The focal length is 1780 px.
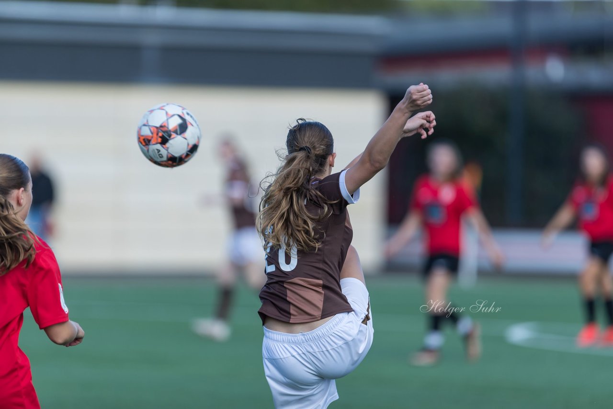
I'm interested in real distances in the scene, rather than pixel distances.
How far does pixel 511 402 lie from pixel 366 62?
29.0 meters

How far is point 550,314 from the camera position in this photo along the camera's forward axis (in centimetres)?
2650

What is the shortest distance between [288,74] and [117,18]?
446 cm

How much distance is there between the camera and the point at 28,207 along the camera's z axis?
8.38 metres

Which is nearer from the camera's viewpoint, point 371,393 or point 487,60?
point 371,393

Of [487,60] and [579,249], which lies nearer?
[579,249]

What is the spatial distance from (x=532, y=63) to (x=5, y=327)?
62968mm

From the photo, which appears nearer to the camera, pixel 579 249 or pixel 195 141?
pixel 195 141

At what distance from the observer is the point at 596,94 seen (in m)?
63.8

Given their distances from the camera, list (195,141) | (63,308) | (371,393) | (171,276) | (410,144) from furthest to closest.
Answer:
(410,144)
(171,276)
(371,393)
(195,141)
(63,308)

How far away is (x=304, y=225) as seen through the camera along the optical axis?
8.54m

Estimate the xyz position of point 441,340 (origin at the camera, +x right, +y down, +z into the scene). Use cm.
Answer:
(146, 147, 1933)

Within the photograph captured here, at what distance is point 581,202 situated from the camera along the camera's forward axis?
21.7 m

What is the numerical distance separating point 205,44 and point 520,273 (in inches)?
359

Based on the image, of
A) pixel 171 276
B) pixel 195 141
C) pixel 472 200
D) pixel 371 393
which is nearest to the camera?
pixel 195 141

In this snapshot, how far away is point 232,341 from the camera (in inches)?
823

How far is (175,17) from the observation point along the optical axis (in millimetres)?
41500

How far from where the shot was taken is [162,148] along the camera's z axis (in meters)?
10.9

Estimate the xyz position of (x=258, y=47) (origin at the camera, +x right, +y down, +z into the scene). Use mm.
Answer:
(-1129, -3717, 42250)

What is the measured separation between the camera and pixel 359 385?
15820 millimetres

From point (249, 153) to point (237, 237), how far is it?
20680mm

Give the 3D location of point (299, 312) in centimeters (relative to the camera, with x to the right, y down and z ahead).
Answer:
(-4, 52, 870)

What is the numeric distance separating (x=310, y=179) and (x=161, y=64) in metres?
33.1
